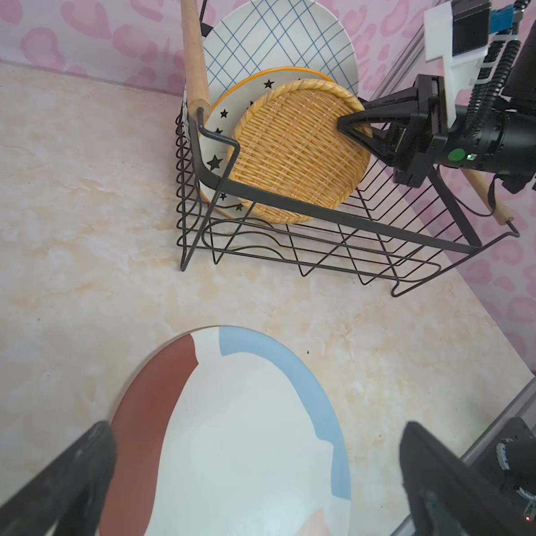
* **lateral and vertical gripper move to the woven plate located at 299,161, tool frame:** 6 cm right, 3 cm up
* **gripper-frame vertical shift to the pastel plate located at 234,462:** 20 cm down
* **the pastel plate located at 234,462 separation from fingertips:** 24 cm
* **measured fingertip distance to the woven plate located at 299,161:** 34 cm
